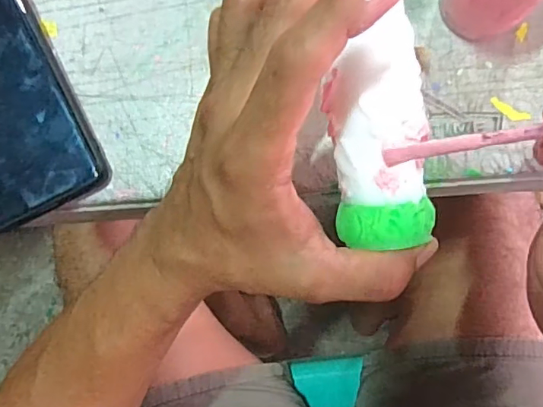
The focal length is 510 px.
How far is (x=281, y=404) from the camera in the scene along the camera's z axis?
0.524 m

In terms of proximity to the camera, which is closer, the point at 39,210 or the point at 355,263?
the point at 355,263

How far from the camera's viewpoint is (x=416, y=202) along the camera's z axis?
220 millimetres

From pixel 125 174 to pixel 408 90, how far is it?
0.532 ft

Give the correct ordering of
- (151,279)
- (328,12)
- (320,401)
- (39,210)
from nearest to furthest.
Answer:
1. (328,12)
2. (151,279)
3. (39,210)
4. (320,401)

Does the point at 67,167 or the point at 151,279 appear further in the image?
the point at 67,167

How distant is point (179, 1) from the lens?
0.297 meters

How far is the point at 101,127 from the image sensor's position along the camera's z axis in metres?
0.293

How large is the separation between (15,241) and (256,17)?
3.308 ft

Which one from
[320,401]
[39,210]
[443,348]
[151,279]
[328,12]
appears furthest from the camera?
[320,401]

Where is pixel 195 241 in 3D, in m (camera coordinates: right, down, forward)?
(-0.035, 0.017, 0.229)

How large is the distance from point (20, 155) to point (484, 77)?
26.2cm

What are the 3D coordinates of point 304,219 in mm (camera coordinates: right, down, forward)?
(14, 7, 217)

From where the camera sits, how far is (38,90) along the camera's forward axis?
28.6cm

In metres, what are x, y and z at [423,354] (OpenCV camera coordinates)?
(0.149, 0.151, 0.498)

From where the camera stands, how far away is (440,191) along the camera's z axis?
29.4 centimetres

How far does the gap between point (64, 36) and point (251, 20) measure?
0.150 metres

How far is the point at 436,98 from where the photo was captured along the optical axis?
0.286m

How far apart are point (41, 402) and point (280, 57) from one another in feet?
0.764

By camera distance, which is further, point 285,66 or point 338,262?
point 338,262

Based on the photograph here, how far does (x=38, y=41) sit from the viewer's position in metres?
0.293

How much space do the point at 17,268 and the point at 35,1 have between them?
2.916 ft

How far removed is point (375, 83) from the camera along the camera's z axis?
21.2 centimetres
